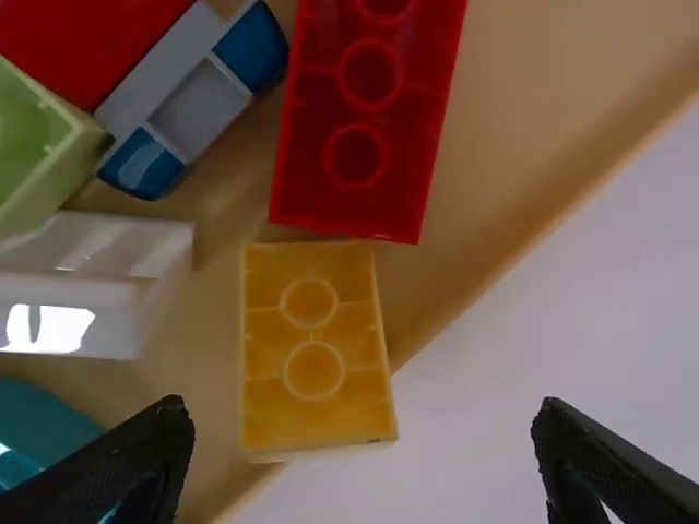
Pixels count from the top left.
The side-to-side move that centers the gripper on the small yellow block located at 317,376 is 0.9 centimeters to the left.
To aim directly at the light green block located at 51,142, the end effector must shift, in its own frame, up.
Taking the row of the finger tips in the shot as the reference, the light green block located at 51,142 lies above it.
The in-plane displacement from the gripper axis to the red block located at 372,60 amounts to 0.2 centimeters to the right and 7.2 centimeters up.
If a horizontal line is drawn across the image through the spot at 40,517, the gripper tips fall above it.
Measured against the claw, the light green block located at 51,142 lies left.
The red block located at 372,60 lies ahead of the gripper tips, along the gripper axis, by 2.3 centimeters.
